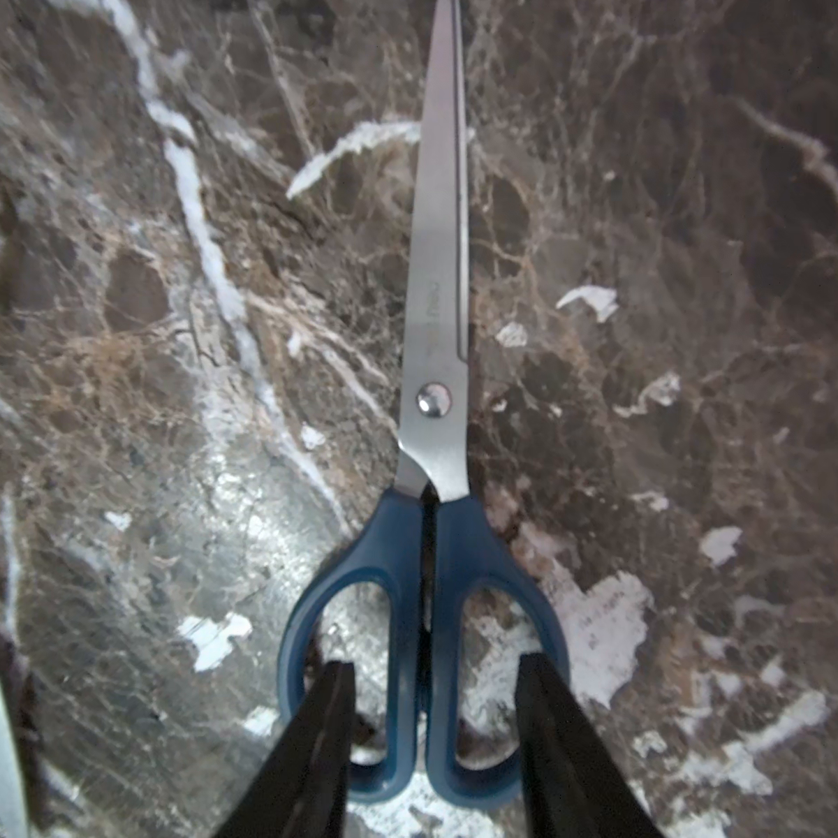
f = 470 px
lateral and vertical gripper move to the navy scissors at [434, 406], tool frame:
left by 4mm, up by 42mm
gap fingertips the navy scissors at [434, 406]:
55mm
